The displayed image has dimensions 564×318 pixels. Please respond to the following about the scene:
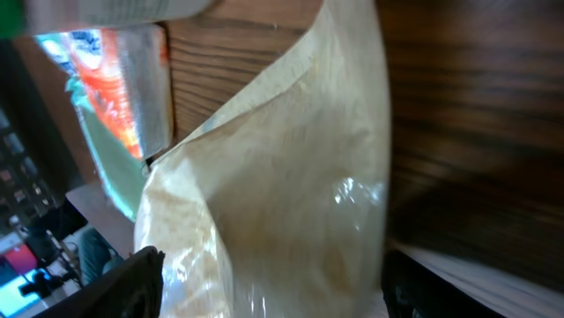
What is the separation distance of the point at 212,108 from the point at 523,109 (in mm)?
118

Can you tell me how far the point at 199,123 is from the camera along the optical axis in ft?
0.511

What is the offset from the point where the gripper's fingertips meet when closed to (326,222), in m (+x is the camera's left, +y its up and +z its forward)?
(-0.018, 0.011, 0.013)

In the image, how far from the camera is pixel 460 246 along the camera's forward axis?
0.290ft

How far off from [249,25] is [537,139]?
3.64 inches

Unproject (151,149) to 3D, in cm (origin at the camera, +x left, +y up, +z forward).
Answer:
(7.4, 0.5, 16.5)

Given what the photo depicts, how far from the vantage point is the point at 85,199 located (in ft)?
1.677

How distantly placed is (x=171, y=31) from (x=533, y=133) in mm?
143

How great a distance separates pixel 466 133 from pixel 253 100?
0.076m

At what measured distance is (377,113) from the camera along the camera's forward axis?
8.7 centimetres

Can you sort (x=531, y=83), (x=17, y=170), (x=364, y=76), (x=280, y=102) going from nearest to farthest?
(x=531, y=83) < (x=364, y=76) < (x=280, y=102) < (x=17, y=170)

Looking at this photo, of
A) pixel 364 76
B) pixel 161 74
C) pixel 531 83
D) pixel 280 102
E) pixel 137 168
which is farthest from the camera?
pixel 137 168

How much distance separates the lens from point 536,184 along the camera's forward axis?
6.9 centimetres

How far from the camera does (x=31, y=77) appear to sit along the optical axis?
0.375 metres

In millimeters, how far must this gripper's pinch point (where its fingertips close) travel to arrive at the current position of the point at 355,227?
31

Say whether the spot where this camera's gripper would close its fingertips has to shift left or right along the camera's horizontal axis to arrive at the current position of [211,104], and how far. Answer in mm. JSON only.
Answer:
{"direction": "left", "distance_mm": 33}

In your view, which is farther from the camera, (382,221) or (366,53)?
(382,221)

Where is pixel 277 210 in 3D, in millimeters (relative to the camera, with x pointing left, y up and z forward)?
(1, -21, 117)

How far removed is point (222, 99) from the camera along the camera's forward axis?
0.134m

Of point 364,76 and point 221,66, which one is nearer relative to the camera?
point 364,76

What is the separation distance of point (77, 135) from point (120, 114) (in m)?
0.256

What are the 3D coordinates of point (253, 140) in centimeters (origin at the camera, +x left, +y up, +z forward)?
(1.1, 0.7, 11.7)

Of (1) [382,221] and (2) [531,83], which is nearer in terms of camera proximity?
(2) [531,83]

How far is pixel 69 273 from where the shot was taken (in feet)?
7.629

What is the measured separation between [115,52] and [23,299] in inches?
124.35

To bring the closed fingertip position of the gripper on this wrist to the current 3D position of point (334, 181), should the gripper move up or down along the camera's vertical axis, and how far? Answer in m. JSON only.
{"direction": "up", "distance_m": 0.026}

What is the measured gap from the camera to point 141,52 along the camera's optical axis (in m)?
0.133
